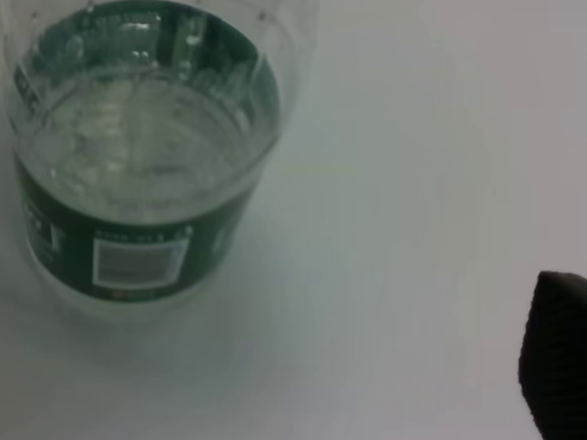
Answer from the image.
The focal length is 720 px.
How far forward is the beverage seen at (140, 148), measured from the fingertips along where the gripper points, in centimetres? The axial distance from the jaws to the beverage seen at (140, 148) is 9.5 centimeters.
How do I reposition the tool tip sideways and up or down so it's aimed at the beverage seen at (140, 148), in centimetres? Aiming the tool tip at the beverage seen at (140, 148) without moving forward requires 2.2 centimeters to the left and 0.1 centimeters up.
